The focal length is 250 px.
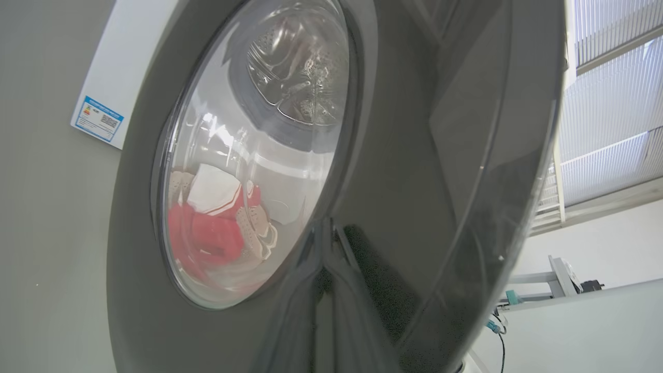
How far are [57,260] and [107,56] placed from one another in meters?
0.35

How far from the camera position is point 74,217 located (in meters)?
0.45

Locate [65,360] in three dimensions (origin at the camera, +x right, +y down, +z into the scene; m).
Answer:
(-0.417, 0.282, 0.368)

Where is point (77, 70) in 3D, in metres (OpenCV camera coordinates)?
(-0.528, -0.231, 0.499)

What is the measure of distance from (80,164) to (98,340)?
0.33 m

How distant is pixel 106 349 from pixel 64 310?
0.10 metres

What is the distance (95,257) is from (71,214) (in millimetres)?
90

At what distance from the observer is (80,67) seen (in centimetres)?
49.8

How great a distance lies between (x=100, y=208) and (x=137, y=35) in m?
0.34

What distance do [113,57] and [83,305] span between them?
0.42 meters

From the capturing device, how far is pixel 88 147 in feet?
1.64

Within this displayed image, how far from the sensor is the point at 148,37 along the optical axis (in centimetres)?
36.1

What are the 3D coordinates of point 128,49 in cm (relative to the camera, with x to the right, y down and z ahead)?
(-31.4, -20.3, 37.7)

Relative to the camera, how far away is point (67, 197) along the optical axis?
447 mm

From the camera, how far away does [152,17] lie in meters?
0.34

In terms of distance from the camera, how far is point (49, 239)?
0.41 meters

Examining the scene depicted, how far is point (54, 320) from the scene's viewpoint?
0.38 metres

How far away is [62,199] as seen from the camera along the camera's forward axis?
1.448ft
